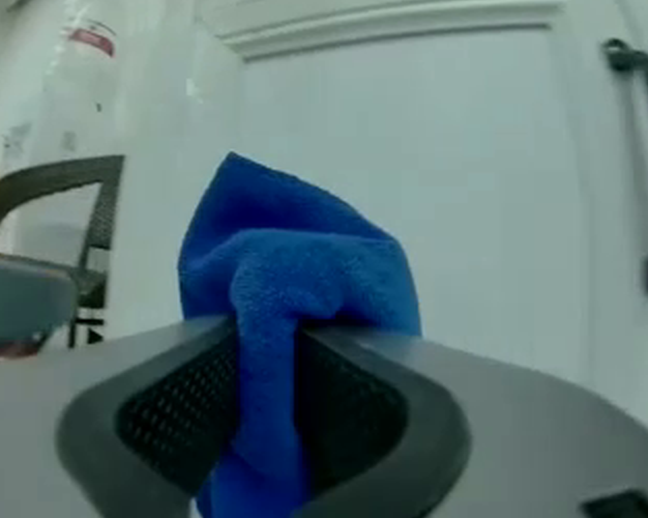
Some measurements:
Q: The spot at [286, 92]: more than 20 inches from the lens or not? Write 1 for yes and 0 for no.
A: 0
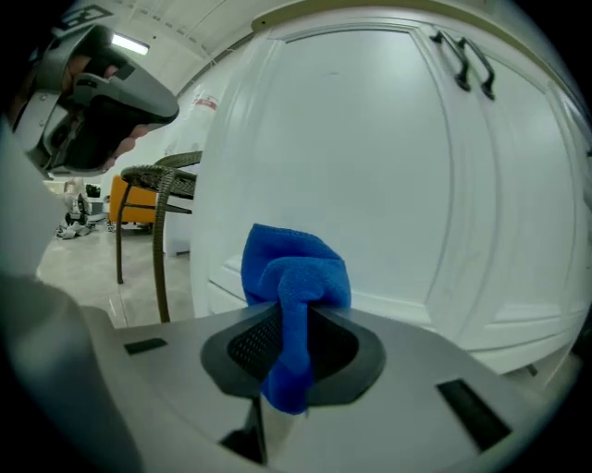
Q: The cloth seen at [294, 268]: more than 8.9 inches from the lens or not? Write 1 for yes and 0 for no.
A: 0
